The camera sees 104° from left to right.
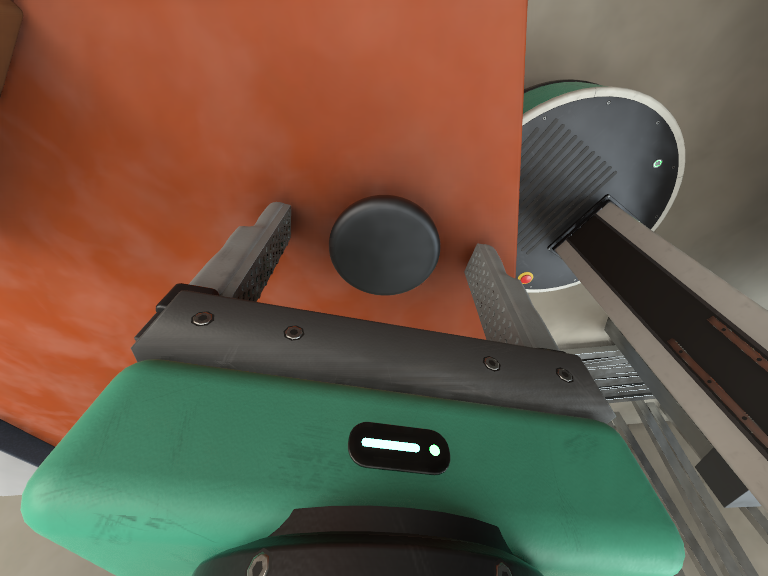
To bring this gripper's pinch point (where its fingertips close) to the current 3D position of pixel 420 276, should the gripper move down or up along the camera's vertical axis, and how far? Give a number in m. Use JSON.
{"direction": "down", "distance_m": 0.020}

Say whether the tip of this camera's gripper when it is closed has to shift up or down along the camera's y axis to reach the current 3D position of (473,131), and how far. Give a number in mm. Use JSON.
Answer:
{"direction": "up", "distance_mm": 44}

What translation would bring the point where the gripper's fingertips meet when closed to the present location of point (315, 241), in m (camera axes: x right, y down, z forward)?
(-0.039, 0.000, 0.007)

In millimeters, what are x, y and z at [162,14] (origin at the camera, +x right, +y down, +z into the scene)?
(-82, -101, 111)

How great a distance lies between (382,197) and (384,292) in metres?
0.052

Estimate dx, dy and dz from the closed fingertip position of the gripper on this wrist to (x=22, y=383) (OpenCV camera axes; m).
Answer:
(-0.319, 0.110, 0.102)

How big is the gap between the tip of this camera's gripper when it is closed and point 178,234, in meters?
0.116

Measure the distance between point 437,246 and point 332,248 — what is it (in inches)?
2.01

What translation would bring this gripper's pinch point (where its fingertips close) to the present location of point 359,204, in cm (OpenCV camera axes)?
(-1.1, -1.2, -2.8)

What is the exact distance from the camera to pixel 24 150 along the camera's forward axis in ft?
0.467

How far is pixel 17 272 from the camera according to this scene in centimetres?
18.8

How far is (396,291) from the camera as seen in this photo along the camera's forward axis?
0.162 m

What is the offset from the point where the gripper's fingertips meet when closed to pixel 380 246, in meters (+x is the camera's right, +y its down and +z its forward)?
(-0.002, 0.006, -0.018)

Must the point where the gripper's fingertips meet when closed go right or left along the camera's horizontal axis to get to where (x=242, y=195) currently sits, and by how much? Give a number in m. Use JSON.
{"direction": "left", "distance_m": 0.072}

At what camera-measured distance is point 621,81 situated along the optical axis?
861 mm

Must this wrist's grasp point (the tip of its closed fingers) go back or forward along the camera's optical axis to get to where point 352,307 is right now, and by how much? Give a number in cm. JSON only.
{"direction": "forward", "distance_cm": 3.7}

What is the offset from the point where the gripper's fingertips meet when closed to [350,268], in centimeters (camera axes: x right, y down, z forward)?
(-1.7, 1.6, -0.9)

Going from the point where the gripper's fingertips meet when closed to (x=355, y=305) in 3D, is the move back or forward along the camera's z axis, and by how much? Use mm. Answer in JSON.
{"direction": "forward", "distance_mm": 36}

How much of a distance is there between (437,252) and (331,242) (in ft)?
0.170

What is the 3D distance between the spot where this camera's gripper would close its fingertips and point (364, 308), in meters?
0.056
